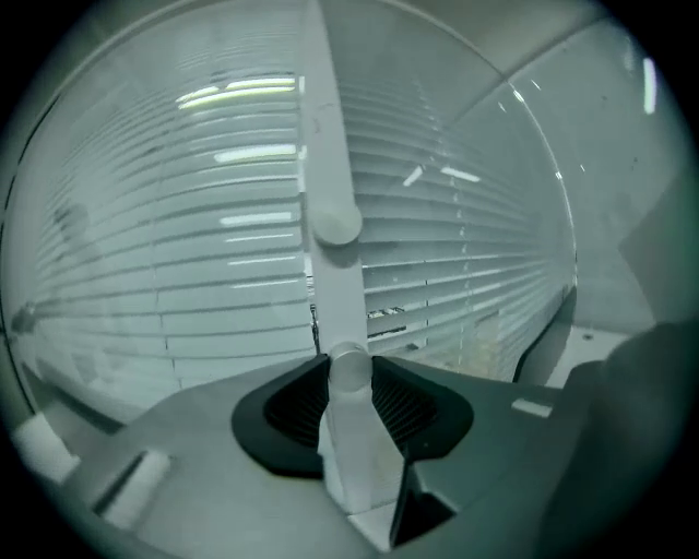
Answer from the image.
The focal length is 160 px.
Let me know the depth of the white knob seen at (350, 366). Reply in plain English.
That's 98 millimetres.
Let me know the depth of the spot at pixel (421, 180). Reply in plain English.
That's 155 millimetres.
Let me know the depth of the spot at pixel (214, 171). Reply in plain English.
That's 101 millimetres.
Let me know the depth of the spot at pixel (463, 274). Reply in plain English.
That's 171 millimetres.
